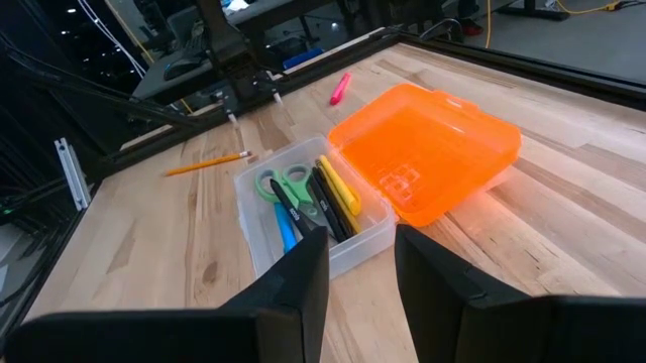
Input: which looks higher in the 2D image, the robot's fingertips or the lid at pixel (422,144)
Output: The lid at pixel (422,144).
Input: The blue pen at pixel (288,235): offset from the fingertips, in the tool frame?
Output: Left: 5.3 cm, then down: 11.4 cm, then forward: 19.7 cm.
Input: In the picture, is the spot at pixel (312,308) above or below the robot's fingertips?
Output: Below.
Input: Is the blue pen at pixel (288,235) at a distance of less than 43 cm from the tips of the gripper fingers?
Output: Yes.
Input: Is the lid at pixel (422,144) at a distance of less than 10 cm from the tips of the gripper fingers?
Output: No.
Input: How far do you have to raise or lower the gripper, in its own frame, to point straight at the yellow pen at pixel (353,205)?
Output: Down: 8.8 cm.
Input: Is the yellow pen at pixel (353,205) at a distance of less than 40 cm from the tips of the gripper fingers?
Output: Yes.
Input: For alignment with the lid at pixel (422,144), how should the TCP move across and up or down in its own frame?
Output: Right: 10.2 cm, then down: 4.2 cm.
